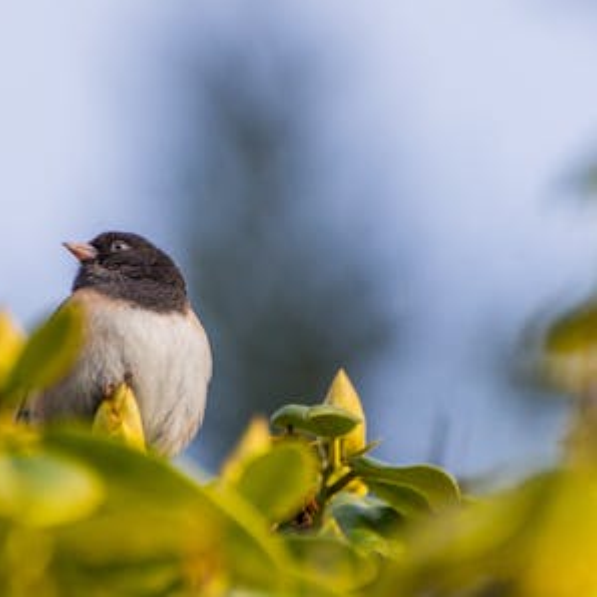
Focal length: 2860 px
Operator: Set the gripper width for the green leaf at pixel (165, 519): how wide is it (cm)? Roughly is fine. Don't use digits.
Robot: Four centimetres
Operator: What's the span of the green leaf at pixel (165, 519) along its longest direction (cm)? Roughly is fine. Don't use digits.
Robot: Eleven centimetres
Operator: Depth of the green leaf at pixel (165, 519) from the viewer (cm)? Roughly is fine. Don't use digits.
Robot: One hundred ten centimetres
